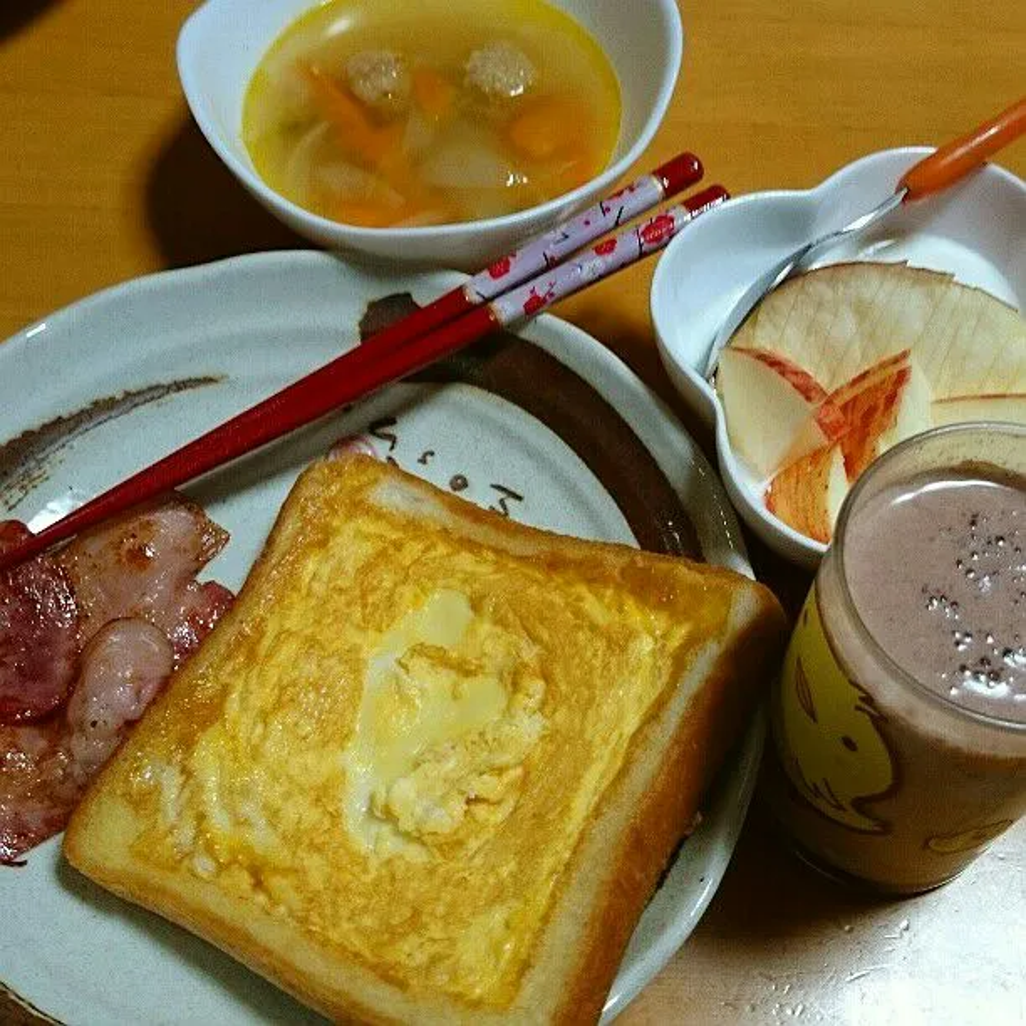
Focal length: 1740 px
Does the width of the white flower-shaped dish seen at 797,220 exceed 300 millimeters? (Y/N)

N

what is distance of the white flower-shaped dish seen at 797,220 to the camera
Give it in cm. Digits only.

47.6

